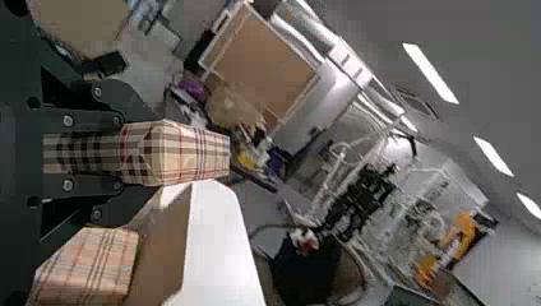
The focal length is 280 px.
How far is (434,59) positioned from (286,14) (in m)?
2.280

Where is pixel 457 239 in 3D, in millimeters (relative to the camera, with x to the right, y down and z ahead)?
(3395, 1628, 5110)

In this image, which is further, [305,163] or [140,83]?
[305,163]

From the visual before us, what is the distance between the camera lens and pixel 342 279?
4.624ft

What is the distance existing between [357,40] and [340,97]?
1253 mm

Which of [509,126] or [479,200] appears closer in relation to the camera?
[509,126]

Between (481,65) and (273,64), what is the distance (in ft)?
7.511

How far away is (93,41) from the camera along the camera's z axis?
2878 millimetres

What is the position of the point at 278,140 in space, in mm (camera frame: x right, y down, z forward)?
(79, -218, 5591)

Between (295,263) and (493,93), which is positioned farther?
(493,93)

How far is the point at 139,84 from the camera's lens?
10.743 ft

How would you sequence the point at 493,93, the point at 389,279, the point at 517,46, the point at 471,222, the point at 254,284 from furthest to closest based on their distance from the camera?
the point at 471,222
the point at 389,279
the point at 493,93
the point at 517,46
the point at 254,284

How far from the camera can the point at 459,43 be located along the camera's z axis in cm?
282.1

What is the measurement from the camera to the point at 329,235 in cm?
135.2

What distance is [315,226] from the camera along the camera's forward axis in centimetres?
375.3

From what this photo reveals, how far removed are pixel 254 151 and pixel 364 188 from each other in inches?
70.64

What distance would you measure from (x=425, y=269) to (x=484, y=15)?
4804mm

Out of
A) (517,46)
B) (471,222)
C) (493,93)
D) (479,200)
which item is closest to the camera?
(517,46)

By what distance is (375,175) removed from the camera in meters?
2.961

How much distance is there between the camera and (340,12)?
4.123 metres

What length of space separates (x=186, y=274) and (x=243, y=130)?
1.357 m

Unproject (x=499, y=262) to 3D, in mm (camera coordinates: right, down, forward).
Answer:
(6095, 2999, 7458)

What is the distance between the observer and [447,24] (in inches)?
106.27
